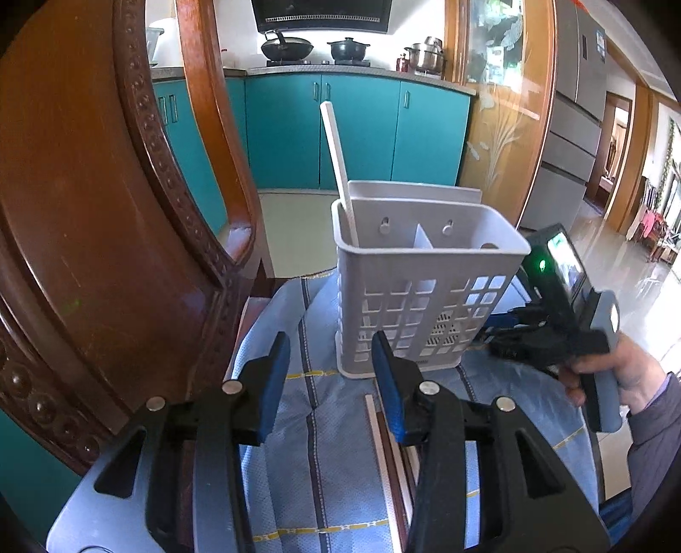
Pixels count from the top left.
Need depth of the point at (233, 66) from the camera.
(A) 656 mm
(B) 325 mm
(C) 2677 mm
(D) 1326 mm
D
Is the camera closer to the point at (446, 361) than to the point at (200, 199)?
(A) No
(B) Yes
B
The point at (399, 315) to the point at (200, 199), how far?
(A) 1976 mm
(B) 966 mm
B
